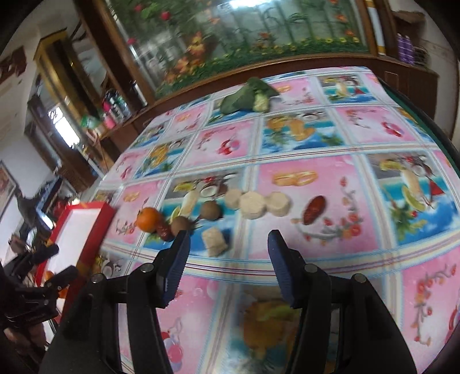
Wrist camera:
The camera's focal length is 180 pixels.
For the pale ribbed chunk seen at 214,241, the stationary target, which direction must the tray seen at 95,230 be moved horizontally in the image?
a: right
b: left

a

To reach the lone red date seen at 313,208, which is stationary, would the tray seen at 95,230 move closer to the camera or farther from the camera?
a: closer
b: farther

a

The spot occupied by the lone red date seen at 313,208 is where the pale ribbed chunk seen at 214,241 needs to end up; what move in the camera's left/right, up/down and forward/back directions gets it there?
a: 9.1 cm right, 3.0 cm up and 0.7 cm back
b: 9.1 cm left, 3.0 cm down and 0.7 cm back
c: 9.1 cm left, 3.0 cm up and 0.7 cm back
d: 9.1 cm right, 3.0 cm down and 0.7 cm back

a

